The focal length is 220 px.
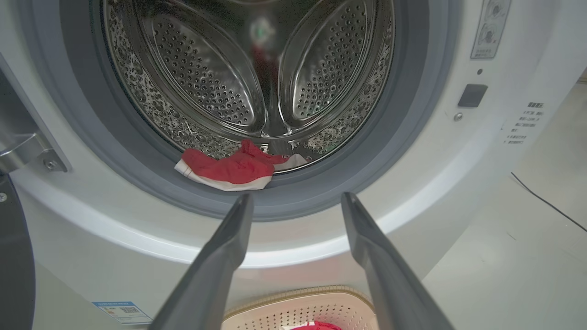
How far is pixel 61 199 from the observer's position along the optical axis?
0.22 metres

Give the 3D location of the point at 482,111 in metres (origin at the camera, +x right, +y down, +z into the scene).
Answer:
(0.185, -0.064, 0.213)

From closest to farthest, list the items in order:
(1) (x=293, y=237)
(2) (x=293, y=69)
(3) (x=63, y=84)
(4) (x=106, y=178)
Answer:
(3) (x=63, y=84) → (4) (x=106, y=178) → (1) (x=293, y=237) → (2) (x=293, y=69)

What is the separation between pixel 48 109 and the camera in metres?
0.18

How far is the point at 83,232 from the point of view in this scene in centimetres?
25.7

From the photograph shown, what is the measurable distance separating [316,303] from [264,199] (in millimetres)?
235

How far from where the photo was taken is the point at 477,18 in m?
0.17

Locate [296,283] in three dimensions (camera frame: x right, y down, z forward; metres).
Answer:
(0.004, 0.187, 0.387)

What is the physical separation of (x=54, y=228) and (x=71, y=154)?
117 millimetres

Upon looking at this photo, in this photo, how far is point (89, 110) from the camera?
0.18m

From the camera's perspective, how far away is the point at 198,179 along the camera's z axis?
252 mm

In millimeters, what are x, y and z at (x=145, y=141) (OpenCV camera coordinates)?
(-161, -37, 236)

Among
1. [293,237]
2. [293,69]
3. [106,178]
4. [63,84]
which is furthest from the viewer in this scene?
[293,69]

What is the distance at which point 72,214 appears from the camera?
236mm

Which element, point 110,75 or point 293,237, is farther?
point 293,237

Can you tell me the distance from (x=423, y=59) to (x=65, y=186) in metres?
0.37

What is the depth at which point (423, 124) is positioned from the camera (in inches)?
9.10

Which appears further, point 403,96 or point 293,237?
point 293,237

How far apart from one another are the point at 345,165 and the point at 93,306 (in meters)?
0.53

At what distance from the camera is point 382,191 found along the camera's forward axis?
0.28 metres

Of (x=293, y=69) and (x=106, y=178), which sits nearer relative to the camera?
(x=106, y=178)

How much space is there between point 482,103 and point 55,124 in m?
0.40
